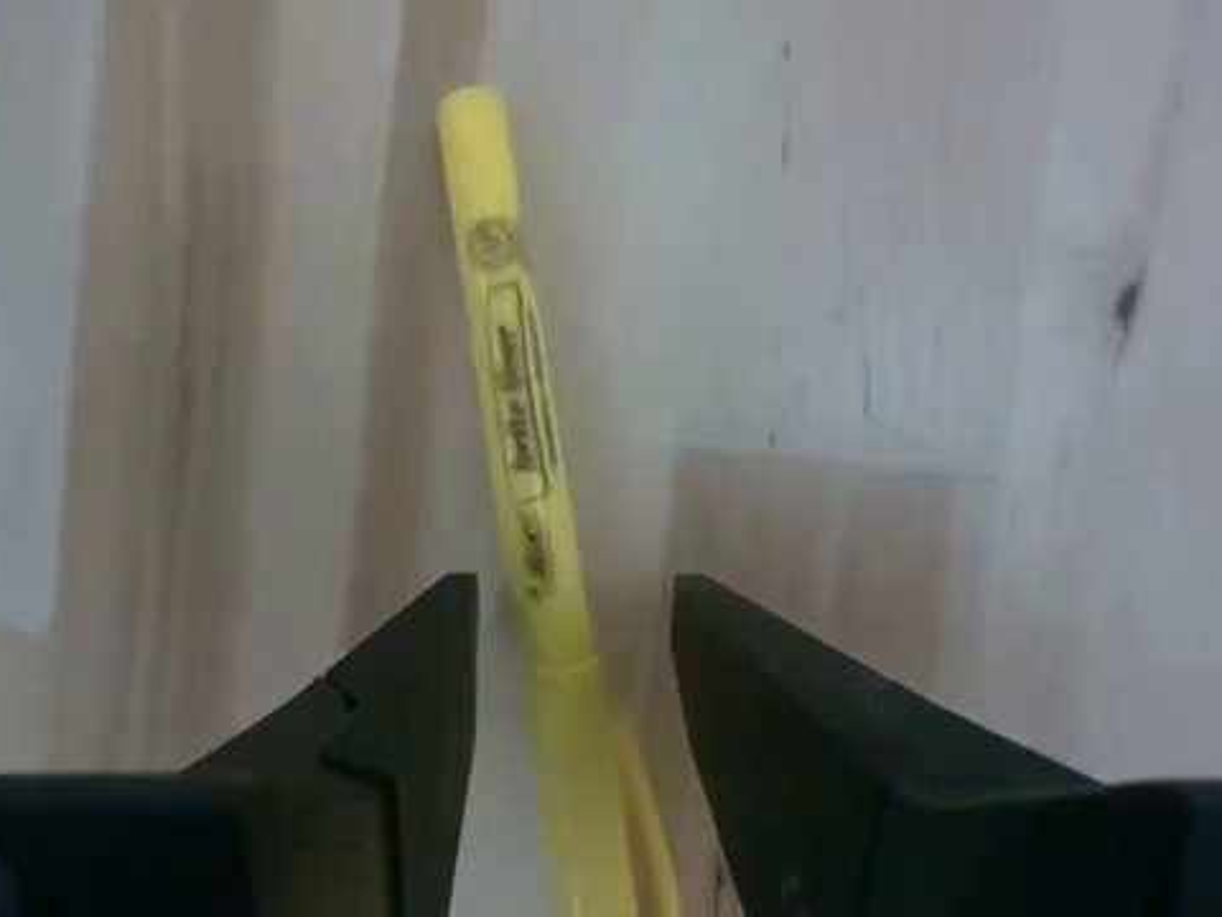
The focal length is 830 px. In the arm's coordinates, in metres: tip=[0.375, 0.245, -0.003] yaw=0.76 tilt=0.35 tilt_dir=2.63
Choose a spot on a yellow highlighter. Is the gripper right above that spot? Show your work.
Yellow highlighter: at (518, 436)
Going straight down, the gripper lands at: (576, 600)
Error right in the picture ≈ -0.008 m
Error up in the picture ≈ 0.022 m
Picture right, in the arm's axes = (cos(yaw), sin(yaw)) = (cos(0.76), sin(0.76)) = (0.725, 0.689)
Picture up, in the arm's axes = (-sin(yaw), cos(yaw)) = (-0.689, 0.725)
Move = error right * picture right + error up * picture up = -0.008 * (0.725, 0.689) + 0.022 * (-0.689, 0.725) = (-0.021, 0.010) m
Goal = tip + move = (0.375, 0.245) + (-0.021, 0.010) = (0.354, 0.255) m
Distance to move = sqrt((-0.021)^2 + 0.010^2) = 0.023 m
Lined up (within 0.02 m)? 0.023 >= 0.02, so no
